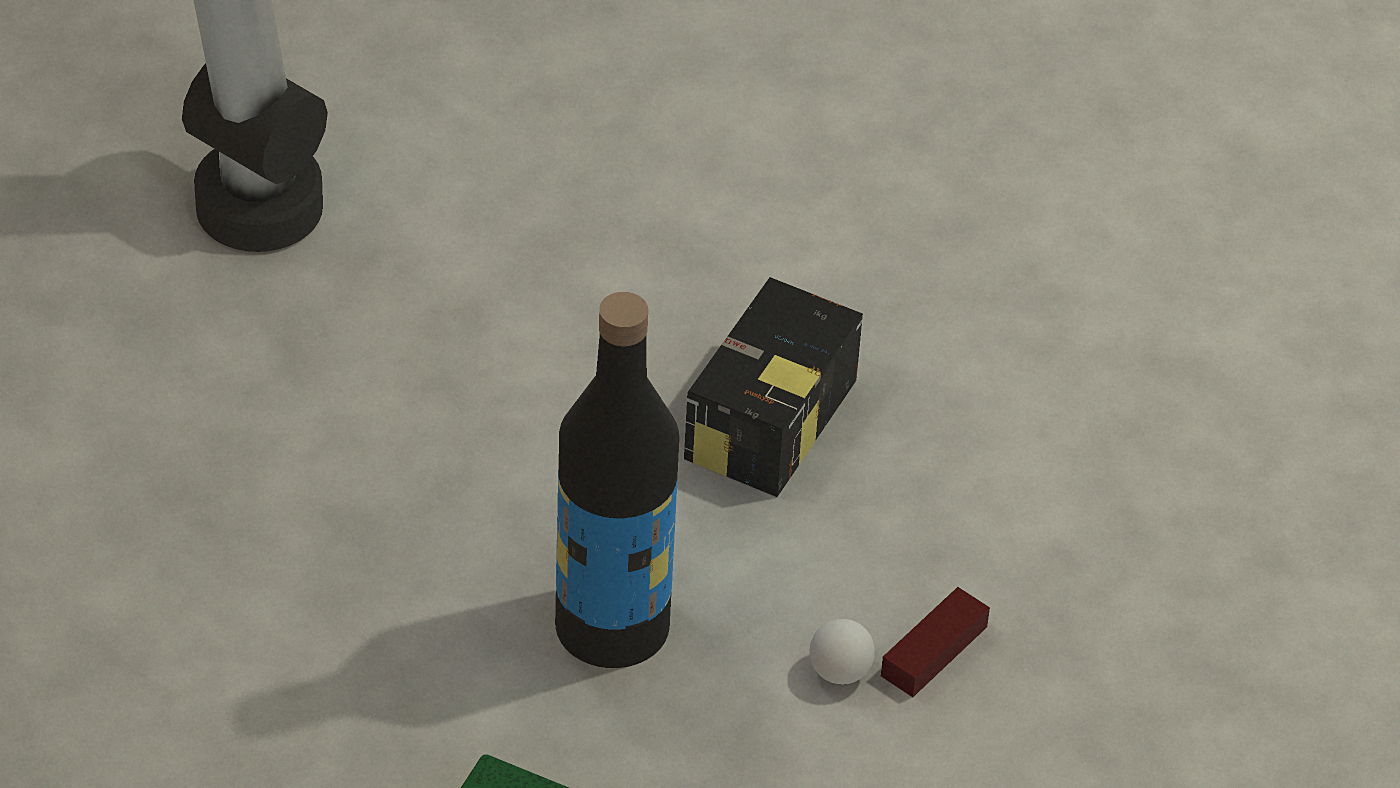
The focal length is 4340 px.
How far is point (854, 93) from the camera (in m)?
3.230
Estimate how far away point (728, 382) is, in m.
2.932
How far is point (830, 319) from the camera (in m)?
2.975
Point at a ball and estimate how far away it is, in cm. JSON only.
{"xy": [842, 651], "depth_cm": 281.7}
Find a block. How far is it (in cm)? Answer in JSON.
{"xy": [935, 642], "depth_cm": 284.8}
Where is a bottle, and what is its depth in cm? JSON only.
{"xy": [616, 502], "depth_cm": 272.8}
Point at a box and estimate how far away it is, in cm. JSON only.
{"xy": [772, 386], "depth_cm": 293.1}
